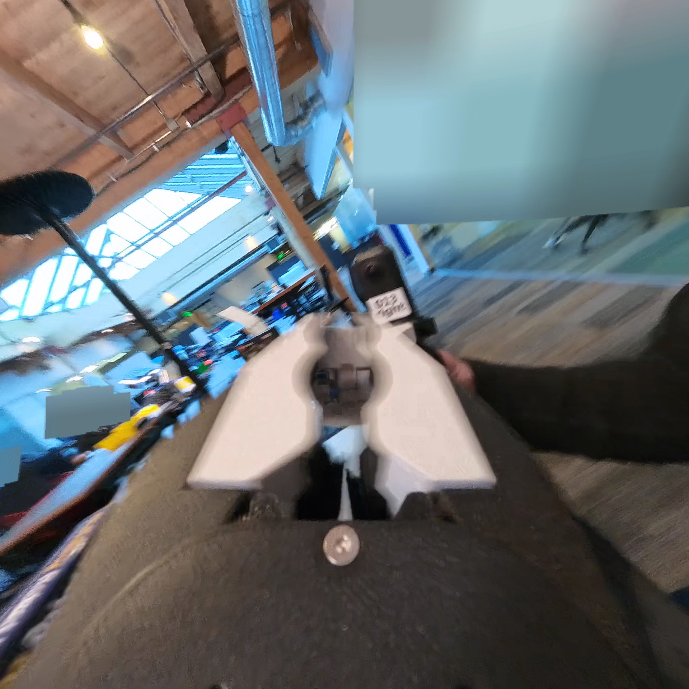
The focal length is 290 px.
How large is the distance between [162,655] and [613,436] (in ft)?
1.221

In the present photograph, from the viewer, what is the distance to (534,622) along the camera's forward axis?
0.135 feet

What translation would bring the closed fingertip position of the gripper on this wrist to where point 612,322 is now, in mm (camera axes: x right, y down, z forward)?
(1436, -103, 1400)

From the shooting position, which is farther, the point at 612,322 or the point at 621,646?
the point at 612,322

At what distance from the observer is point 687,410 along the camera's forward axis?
9.86 inches

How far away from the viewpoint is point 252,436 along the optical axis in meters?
0.072

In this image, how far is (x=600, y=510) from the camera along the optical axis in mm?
907

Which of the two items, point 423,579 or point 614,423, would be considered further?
point 614,423

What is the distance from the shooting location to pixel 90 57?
244.5 centimetres

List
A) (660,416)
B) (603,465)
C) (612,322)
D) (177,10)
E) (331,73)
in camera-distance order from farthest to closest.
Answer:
(331,73)
(177,10)
(612,322)
(603,465)
(660,416)

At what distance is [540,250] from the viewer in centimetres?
286.3

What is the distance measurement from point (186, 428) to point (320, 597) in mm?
51

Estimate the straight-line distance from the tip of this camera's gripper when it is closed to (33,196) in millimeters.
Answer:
1619

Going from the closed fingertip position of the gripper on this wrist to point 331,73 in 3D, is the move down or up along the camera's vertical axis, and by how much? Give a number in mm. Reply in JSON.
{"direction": "up", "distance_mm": 3124}

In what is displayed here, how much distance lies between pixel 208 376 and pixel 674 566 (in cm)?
410.8

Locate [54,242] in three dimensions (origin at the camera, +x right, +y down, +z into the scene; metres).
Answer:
(-3.539, -1.248, 3.522)

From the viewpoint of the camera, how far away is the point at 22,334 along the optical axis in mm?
4854

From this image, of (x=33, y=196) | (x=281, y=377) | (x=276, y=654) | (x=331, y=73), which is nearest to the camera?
(x=276, y=654)

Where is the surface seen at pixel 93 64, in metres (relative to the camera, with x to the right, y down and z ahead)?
(-2.179, -2.428, 2.509)

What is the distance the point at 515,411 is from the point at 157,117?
4675 millimetres

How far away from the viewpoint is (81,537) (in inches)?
14.07

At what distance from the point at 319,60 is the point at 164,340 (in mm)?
3901

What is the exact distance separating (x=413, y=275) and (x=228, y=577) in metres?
5.127

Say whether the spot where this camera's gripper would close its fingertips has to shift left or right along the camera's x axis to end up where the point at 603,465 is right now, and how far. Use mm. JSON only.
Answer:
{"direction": "right", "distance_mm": 900}

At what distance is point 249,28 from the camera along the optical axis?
6.795 ft

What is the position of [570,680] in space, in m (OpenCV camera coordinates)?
(0.029, 0.043, 0.037)

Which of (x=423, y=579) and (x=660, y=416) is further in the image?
(x=660, y=416)
